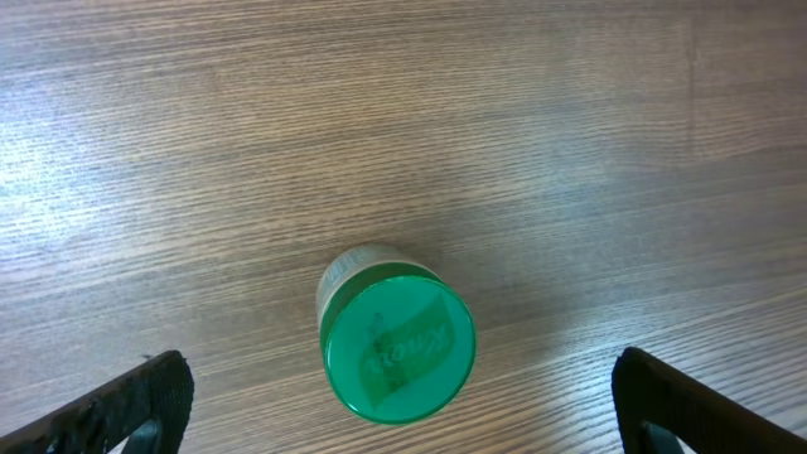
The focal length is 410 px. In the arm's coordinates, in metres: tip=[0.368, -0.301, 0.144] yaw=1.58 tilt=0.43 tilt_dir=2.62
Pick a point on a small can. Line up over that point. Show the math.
Small can: at (394, 315)
Spot straight below the gripper: (360, 296)
Gap right in the image ≈ 0.014 m
Gap up in the image ≈ -0.009 m
Image right, in the arm's axes = (cos(yaw), sin(yaw)) = (cos(1.58), sin(1.58)) = (-0.009, 1.000)
Image up, in the arm's axes = (-sin(yaw), cos(yaw)) = (-1.000, -0.009)
Move = gap right · image right + gap up · image up = 0.014 · (-0.009, 1.000) + (-0.009) · (-1.000, -0.009) = (0.009, 0.014) m
New position = tip + move = (0.368, -0.301) + (0.009, 0.014) = (0.377, -0.287) m
Length of the move = √(0.009² + 0.014²) = 0.017 m
Already lined up (within 0.02 m)? 0.017 < 0.02, so yes
